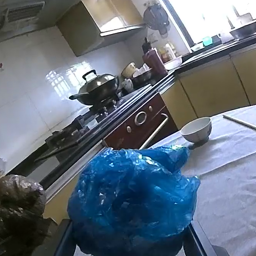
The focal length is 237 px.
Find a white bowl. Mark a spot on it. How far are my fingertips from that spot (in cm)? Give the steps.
Where the fingertips would meet: at (127, 227), depth: about 12.9 cm
White bowl: at (196, 129), depth: about 77.9 cm
Ahead = object depth - fingertip depth = 77.9 - 12.9 = 65.0 cm
Right of the fingertips: about 24.1 cm
Down from the fingertips: about -14.7 cm
Straight-line distance = sqrt(ahead^2 + right^2 + down^2) = sqrt(65.0^2 + 24.1^2 + (-14.7)^2) = 70.9 cm
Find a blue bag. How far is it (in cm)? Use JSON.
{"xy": [131, 206], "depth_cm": 10.5}
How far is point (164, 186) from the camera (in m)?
0.108
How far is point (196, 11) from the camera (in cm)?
176.7
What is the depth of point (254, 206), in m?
0.395
